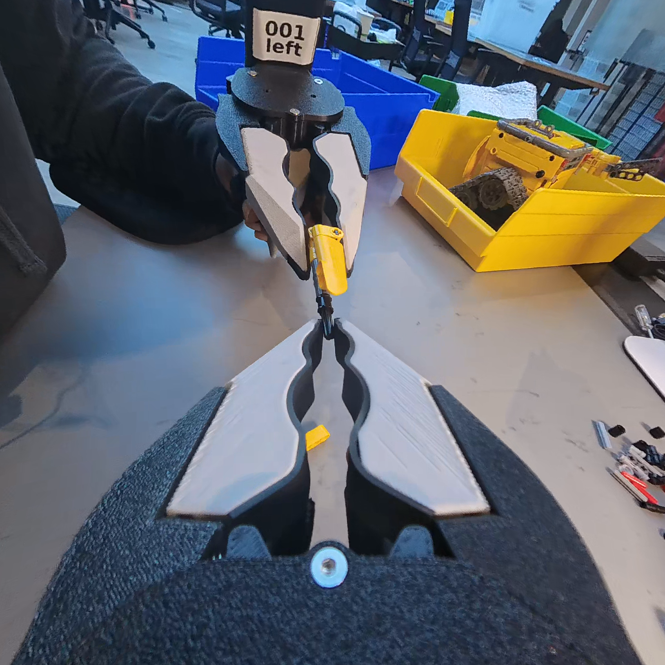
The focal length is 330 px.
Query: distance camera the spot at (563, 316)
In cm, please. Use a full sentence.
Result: The depth of the spot at (563, 316) is 36.1 centimetres.
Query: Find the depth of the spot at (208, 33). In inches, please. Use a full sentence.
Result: The camera sees the spot at (208, 33) at a depth of 165.0 inches.
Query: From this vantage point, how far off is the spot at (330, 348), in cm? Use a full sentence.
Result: From where the picture was taken, the spot at (330, 348) is about 25.9 centimetres away.
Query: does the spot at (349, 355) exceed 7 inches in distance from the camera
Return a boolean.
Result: false
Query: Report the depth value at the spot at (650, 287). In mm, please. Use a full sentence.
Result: The camera sees the spot at (650, 287) at a depth of 462 millimetres.
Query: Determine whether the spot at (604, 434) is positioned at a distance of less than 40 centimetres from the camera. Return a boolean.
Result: true
